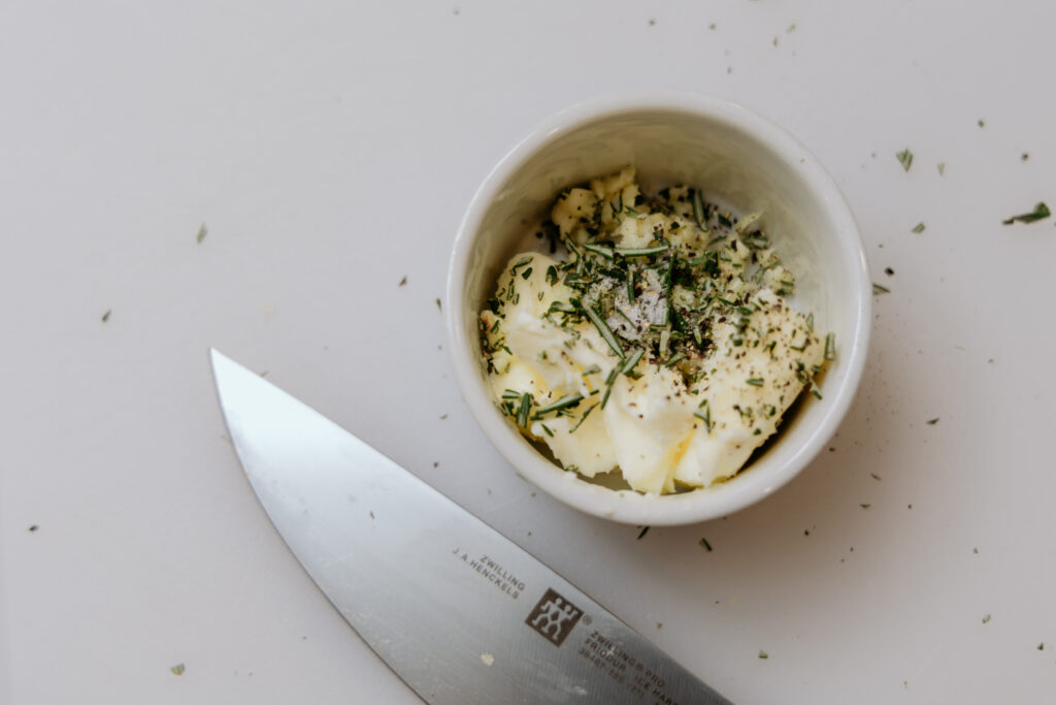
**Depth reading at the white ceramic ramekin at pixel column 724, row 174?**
319 mm.

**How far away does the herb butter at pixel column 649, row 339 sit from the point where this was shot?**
305 mm.

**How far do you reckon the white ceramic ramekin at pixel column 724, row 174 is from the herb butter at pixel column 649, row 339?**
44 mm.

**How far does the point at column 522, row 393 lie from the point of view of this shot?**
304 mm.

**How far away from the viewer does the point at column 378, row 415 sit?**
347 mm.

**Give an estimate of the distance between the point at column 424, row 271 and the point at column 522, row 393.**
59 mm.

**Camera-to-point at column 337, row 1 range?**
359 mm.

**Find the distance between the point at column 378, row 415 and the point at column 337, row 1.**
106 mm.

